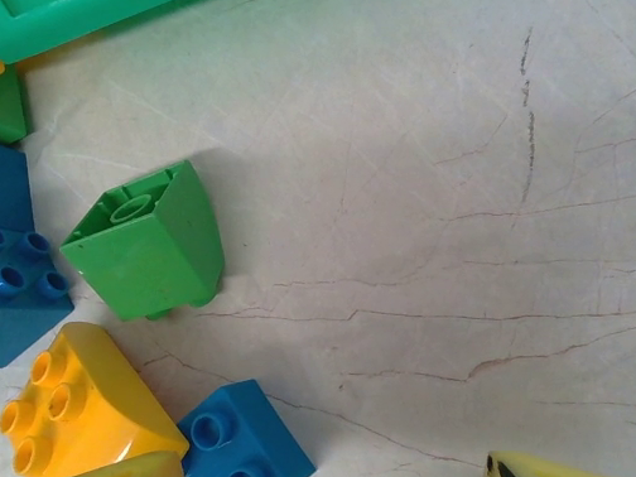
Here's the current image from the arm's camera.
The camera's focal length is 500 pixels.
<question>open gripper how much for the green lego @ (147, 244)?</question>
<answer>about 40 millimeters</answer>
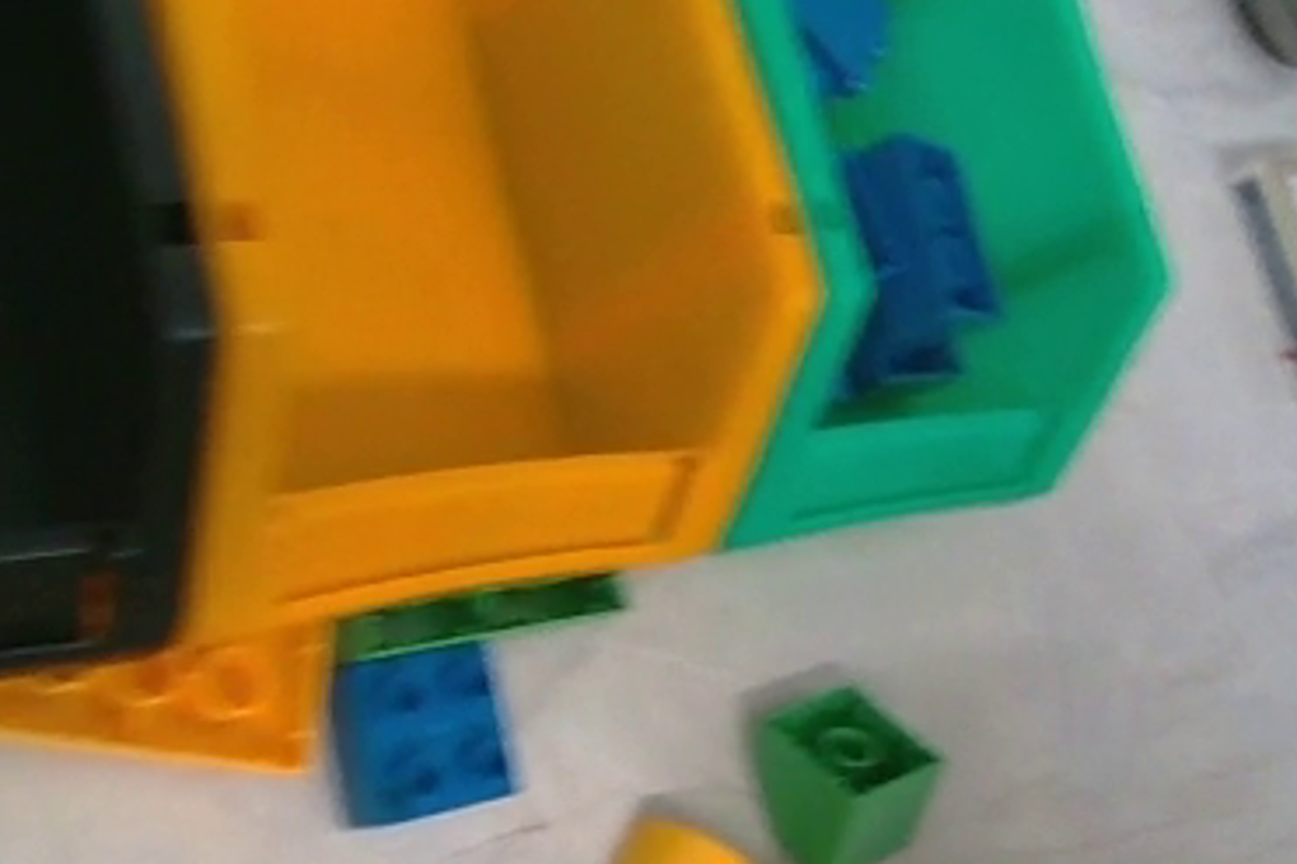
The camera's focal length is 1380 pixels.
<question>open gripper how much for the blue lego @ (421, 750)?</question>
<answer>about 34 millimeters</answer>
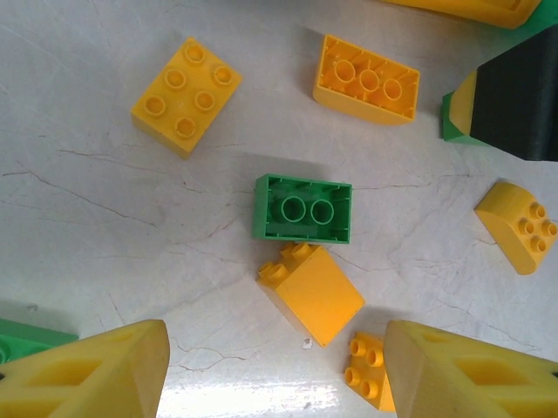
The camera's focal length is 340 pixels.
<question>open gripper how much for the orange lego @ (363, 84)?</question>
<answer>about 35 millimeters</answer>
